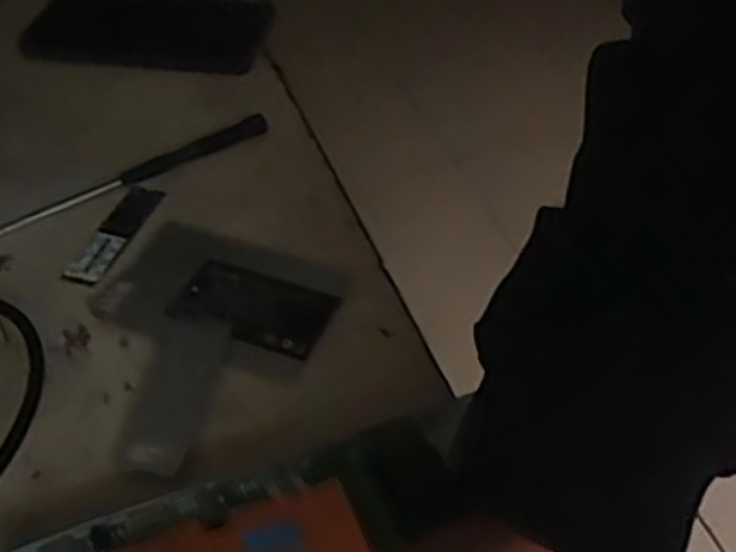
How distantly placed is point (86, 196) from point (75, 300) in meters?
0.076

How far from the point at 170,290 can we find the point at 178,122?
5.80 inches

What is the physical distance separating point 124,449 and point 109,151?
216 millimetres

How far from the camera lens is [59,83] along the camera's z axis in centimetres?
58.3

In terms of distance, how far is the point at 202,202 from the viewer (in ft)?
1.701

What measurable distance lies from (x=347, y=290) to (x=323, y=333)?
0.094 ft

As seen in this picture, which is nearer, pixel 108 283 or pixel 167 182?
pixel 108 283

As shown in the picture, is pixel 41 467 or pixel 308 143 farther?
pixel 308 143

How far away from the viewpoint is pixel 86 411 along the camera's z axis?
415 millimetres

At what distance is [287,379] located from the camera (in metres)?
0.430

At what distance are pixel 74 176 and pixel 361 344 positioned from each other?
0.201m

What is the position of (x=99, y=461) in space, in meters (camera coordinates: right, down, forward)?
(-0.114, 0.079, 0.399)

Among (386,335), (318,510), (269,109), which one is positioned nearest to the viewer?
(318,510)

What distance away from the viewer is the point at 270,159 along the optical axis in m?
0.543

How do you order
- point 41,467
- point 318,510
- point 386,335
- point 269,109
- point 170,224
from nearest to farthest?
point 318,510 → point 41,467 → point 386,335 → point 170,224 → point 269,109

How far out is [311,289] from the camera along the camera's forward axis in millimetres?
464

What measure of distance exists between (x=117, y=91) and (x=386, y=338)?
259mm

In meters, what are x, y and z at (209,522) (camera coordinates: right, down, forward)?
(-0.060, 0.093, 0.355)

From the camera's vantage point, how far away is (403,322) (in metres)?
0.454

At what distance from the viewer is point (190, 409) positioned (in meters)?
0.420

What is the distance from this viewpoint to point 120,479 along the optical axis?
388 mm

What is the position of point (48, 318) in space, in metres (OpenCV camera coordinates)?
(-0.152, 0.020, 0.449)

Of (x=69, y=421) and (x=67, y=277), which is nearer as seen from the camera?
(x=69, y=421)
